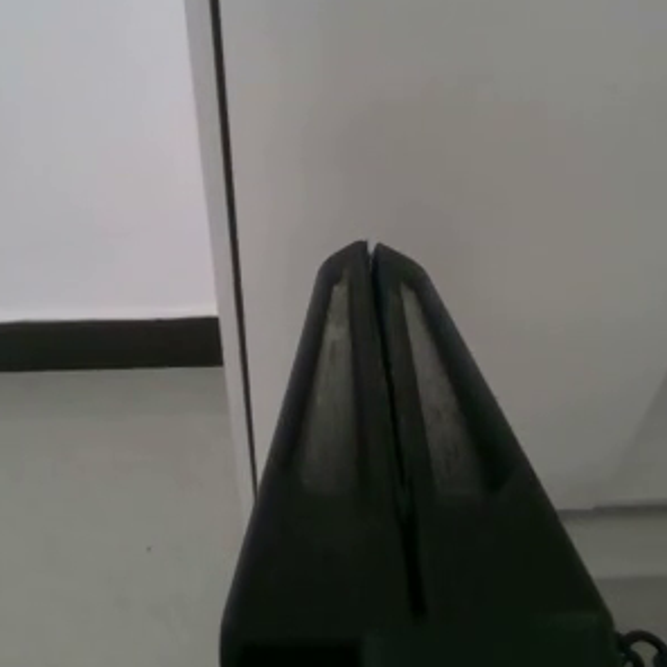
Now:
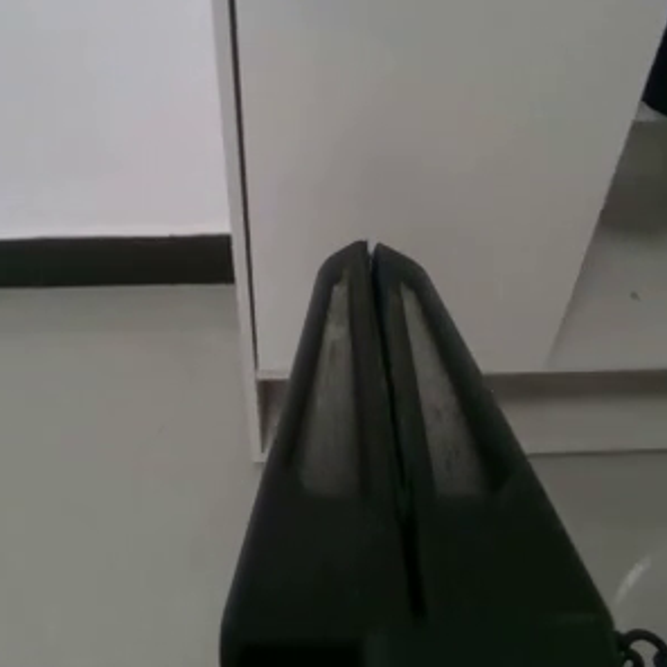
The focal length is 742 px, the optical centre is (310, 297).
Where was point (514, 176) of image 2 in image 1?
[571, 324]
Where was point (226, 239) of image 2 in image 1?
[214, 320]
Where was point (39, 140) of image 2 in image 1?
[6, 222]
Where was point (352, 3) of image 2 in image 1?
[372, 138]
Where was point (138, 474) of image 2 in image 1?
[118, 611]
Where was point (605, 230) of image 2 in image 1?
hidden
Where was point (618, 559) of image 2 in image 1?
out of view
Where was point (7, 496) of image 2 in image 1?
out of view
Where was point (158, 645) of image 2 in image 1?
out of view
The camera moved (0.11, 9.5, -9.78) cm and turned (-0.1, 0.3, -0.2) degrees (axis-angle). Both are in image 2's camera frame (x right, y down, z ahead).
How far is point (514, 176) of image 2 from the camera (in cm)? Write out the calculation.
Same point in image 1: (571, 324)
Lens distortion: small
Without the rotation = (571, 324) rotated by (0.1, -0.3, 0.2) degrees = (567, 324)
Parallax in y = 324 - 176 = 148 px
Pixels from centre = 324 - 297 = 27 px
Depth = (focal length * move down - pixels from centre * move ahead) / parallax = (742 * 9.5 - 27 * (-9.78)) / 148 = (7049 - (-264.06)) / 148 = 7313.06 / 148 = 49.4 cm
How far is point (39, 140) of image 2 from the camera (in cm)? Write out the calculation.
Same point in image 1: (6, 222)
Lens distortion: small
Without the rotation = (6, 222) rotated by (0.1, -0.3, 0.2) degrees = (2, 219)
Parallax in y = 219 - 140 = 79 px
Pixels from centre = 219 - 297 = -78 px
Depth = (focal length * move down - pixels from centre * move ahead) / parallax = (742 * 9.5 - (-78) * (-9.78)) / 79 = (7049 - 762.84) / 79 = 6286.16 / 79 = 79.6 cm
